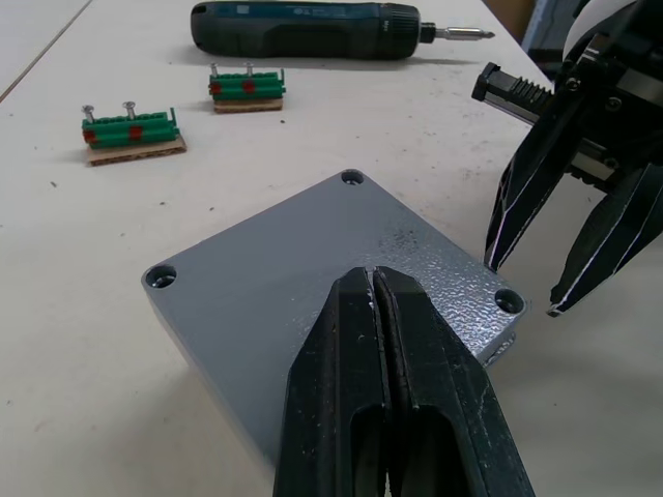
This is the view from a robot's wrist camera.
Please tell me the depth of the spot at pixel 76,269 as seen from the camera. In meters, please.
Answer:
roughly 0.170 m
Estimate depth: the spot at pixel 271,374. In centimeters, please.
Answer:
roughly 9.4 cm
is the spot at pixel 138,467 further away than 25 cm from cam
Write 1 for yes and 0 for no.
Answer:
0
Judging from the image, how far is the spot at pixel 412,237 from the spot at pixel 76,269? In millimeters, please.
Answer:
roughly 141 mm
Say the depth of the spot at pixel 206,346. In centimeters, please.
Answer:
roughly 9.9 cm
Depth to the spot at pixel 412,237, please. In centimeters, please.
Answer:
roughly 12.4 cm
